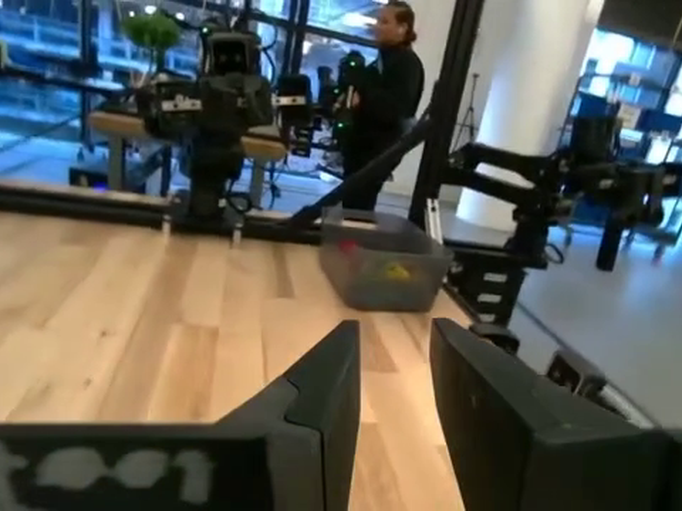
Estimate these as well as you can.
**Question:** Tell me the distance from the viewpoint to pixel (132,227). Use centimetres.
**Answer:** Looks like 71.0 cm.

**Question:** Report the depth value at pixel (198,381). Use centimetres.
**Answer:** Maybe 39.1 cm.

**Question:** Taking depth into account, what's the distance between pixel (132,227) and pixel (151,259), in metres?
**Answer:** Looks like 0.128 m.

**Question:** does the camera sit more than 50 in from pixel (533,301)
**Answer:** Yes.

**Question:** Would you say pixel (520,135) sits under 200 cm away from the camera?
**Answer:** No.

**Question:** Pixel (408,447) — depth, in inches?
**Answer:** The depth is 14.0 in.

